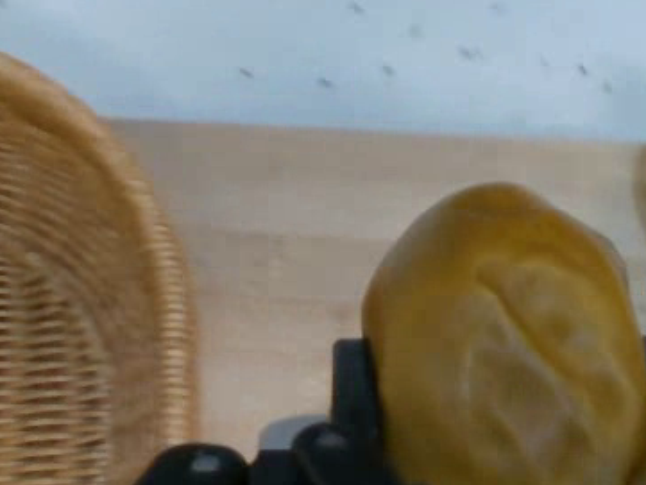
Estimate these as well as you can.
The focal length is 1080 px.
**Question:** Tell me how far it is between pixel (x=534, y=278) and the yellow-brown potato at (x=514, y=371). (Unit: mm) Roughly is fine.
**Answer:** 15 millimetres

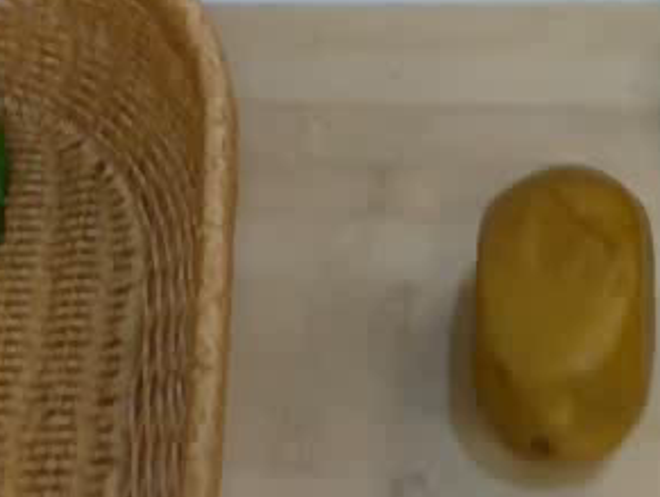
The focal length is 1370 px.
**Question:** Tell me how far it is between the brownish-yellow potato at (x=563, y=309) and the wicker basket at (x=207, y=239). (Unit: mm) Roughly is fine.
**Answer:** 101 millimetres

